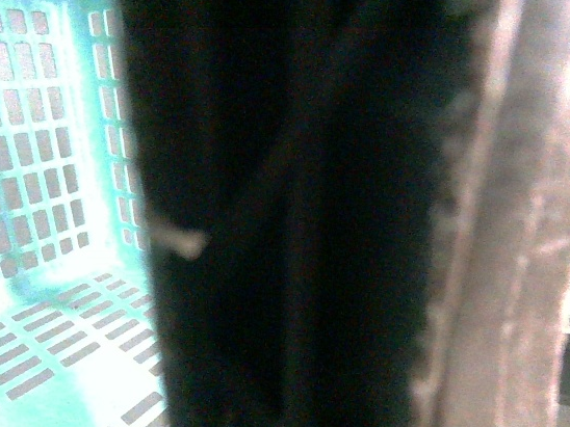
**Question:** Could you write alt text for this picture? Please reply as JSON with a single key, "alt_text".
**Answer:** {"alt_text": "A blurry close-up of a large dark shape with a brownish strip on the right and a turquoise slotted plastic basket on the left."}

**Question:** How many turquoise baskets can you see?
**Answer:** One

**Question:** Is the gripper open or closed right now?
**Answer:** Can't tell from this view

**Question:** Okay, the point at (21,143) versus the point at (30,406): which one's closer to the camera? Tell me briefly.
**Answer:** That's the point at (30,406).

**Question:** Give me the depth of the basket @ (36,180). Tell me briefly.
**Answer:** It's about 28.2 centimetres away.

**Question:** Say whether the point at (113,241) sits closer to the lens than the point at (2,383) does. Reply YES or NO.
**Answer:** NO.

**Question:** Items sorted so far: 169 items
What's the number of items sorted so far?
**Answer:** 169 items

